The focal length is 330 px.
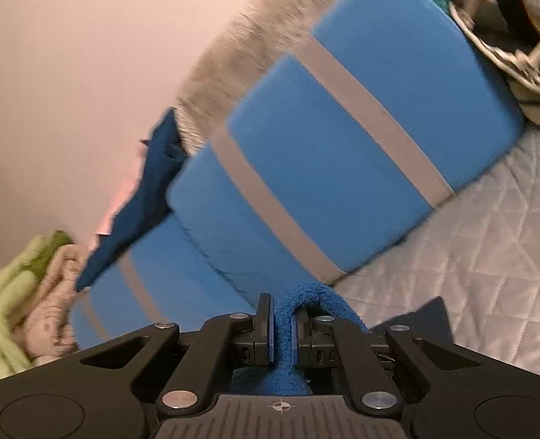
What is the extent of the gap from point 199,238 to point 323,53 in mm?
373

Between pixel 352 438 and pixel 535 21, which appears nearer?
pixel 352 438

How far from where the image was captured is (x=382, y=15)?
381 millimetres

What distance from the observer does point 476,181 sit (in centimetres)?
40.6

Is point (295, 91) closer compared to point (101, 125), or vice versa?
point (295, 91)

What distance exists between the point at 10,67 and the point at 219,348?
52.03 inches

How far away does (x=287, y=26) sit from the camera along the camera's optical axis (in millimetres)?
526

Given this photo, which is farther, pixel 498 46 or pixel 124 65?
pixel 124 65

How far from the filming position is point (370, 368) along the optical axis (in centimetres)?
6.7

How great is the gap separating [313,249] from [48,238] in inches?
39.42

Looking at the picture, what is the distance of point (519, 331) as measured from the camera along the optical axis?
0.227 m

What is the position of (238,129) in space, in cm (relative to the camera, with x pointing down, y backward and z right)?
(-14.1, -52.3, -5.1)

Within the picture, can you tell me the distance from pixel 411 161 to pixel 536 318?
26.4 centimetres

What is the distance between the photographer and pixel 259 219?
21.10 inches

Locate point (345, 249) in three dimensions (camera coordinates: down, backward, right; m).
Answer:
(0.044, -0.500, 0.112)

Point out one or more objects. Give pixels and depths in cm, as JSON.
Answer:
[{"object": "grey quilted bed cover", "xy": [534, 267], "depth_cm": 25.2}]

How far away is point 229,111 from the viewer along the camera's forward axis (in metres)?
0.621

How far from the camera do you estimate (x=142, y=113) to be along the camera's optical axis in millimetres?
864
